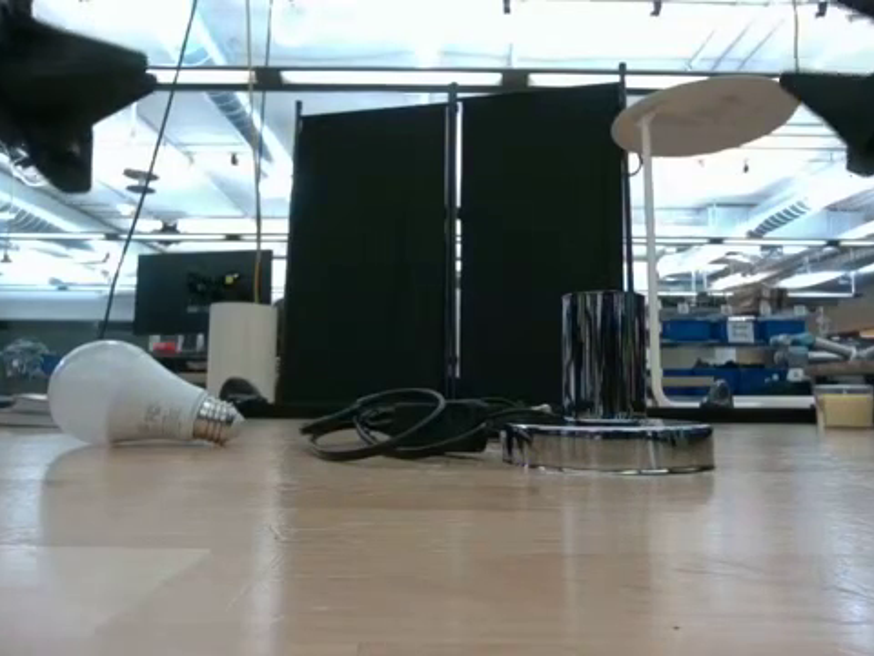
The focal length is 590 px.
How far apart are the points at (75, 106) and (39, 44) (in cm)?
3.9
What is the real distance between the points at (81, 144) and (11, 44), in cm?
11.4
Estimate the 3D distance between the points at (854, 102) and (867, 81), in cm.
2.0
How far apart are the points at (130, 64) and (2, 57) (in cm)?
6.3
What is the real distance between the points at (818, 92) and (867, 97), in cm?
3.4
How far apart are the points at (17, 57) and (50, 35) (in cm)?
2.2
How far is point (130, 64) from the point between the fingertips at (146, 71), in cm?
1.5
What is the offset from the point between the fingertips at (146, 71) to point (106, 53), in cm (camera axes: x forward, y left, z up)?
-1.9, 1.4, 0.3
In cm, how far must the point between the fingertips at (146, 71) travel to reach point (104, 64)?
2.6
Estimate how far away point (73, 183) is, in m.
0.428
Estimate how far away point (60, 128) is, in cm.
37.5
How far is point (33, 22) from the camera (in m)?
0.341
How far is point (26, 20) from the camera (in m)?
0.340
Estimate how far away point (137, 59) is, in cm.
35.9
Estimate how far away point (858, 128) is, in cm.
41.6
